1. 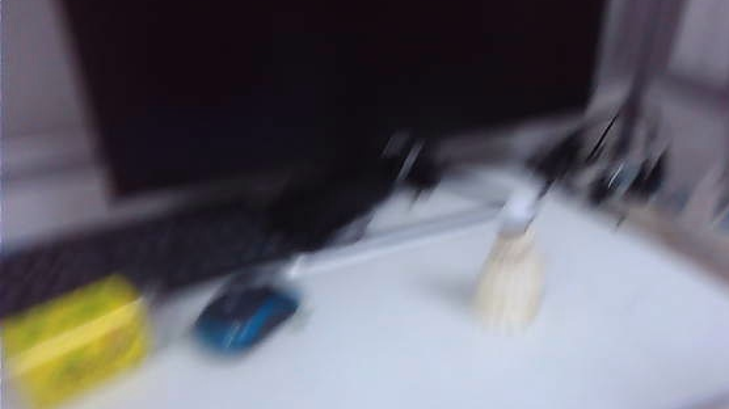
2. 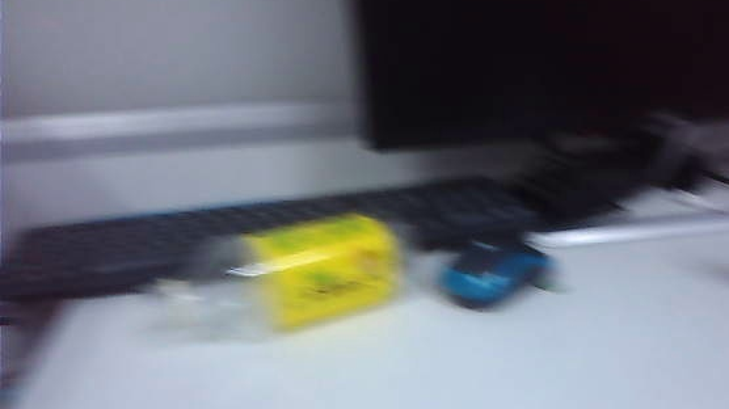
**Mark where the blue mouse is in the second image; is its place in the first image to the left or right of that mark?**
left

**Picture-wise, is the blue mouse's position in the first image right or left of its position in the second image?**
left

